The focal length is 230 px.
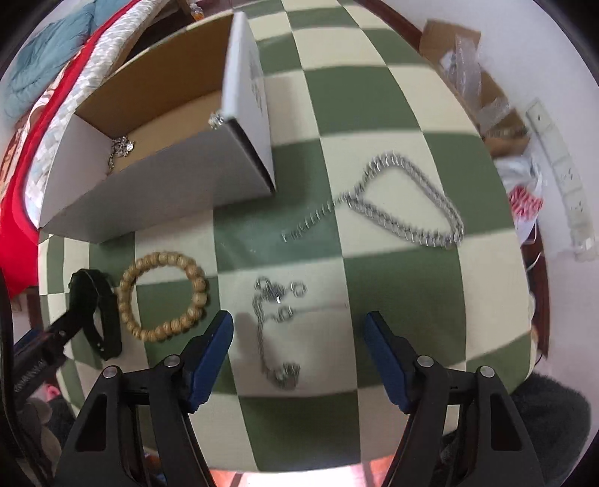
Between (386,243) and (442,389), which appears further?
(386,243)

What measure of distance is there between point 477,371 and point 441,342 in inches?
2.38

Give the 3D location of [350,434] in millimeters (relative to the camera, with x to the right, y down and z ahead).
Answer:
(34, 116, 113)

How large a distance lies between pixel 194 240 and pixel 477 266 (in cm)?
18.6

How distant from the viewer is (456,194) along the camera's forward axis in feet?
0.402

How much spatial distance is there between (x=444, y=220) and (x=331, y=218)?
73mm

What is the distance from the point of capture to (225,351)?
3.76 inches

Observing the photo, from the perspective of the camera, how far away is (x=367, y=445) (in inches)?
4.34

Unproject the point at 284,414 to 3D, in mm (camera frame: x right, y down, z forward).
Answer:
(-8, 100, 120)

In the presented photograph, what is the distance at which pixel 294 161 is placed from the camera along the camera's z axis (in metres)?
0.138

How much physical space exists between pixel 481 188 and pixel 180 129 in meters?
0.237

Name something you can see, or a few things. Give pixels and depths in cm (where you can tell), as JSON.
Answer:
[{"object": "thin silver chain necklace", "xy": [260, 329]}, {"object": "green-and-cream checkered tablecloth", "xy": [392, 112], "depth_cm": 13.4}]

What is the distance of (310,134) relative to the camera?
139mm

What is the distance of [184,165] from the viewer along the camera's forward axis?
0.285 feet

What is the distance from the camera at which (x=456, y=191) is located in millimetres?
123

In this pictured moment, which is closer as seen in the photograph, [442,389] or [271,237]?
[442,389]

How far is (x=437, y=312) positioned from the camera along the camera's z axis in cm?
11.6
